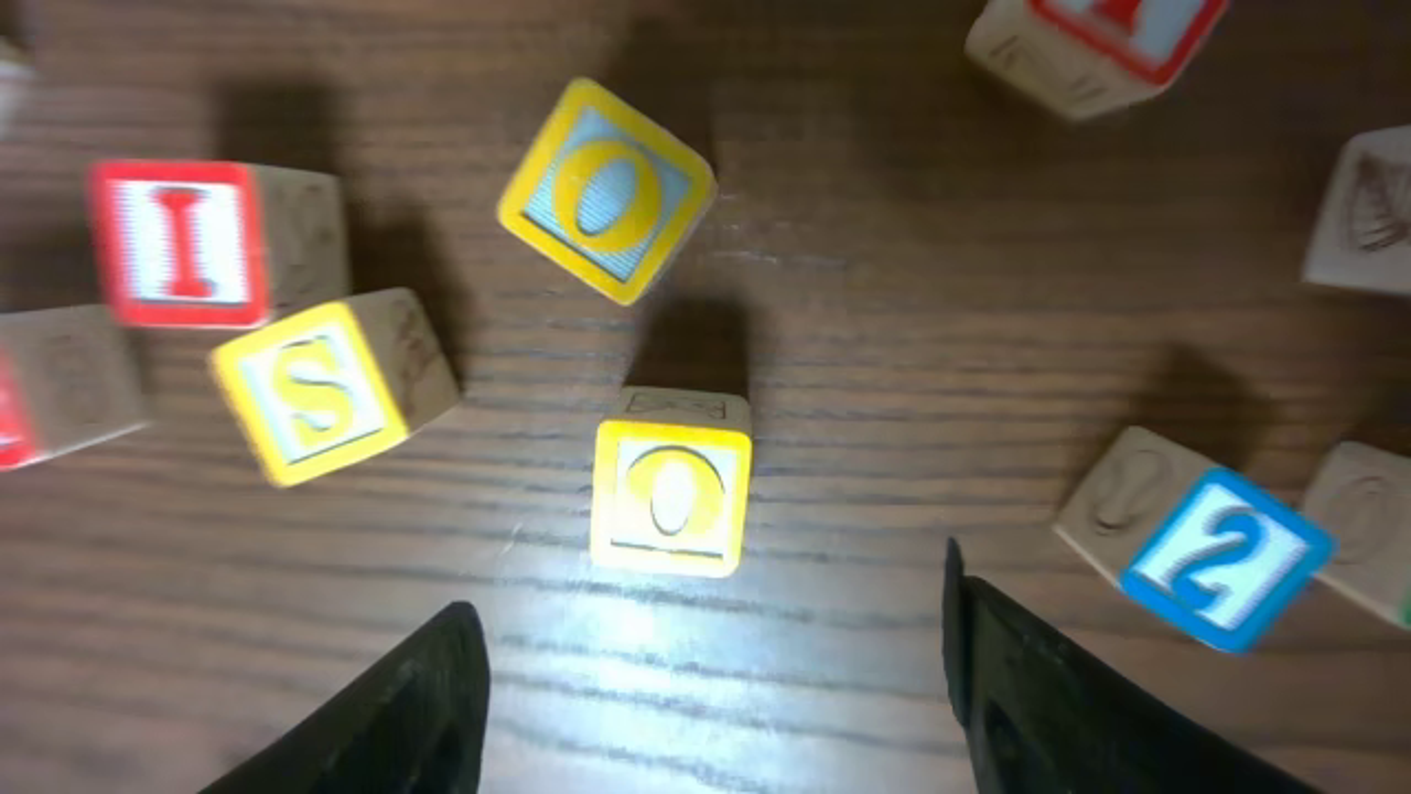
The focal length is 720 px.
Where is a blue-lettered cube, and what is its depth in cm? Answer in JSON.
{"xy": [1231, 554], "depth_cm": 13.4}
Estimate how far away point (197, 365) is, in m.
0.169
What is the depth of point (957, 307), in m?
0.157
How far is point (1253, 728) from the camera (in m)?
0.176
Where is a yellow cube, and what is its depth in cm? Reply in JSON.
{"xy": [673, 437], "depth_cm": 13.5}
